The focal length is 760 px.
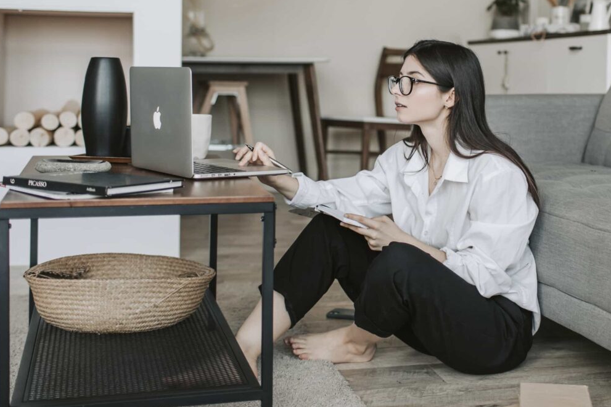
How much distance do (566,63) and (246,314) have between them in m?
2.91

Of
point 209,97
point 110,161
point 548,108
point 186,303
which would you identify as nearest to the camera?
point 186,303

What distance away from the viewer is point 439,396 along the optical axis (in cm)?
168

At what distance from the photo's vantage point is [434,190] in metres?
1.75

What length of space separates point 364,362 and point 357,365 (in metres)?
0.03

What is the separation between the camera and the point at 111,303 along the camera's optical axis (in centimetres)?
146

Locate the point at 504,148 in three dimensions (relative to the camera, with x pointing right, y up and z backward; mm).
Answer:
(444, 122, -1700)

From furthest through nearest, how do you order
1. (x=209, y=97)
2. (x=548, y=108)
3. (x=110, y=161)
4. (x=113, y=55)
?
1. (x=209, y=97)
2. (x=113, y=55)
3. (x=548, y=108)
4. (x=110, y=161)

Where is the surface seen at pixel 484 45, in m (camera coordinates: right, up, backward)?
(1.22, 1.07, -5.19)

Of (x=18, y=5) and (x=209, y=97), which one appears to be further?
(x=209, y=97)

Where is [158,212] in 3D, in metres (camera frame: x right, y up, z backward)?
(-0.24, -0.01, -1.23)

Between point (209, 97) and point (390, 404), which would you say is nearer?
point (390, 404)

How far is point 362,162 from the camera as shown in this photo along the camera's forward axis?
4383 mm

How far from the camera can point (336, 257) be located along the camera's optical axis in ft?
5.99

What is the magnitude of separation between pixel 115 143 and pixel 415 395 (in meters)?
0.97

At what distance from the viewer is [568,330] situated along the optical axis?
85.6 inches

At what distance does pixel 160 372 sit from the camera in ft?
4.42

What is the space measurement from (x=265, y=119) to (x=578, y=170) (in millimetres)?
2958

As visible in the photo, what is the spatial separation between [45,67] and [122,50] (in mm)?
327

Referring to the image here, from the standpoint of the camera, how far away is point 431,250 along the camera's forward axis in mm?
1663

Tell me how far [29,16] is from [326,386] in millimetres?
2219

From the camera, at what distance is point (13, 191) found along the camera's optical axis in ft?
4.23
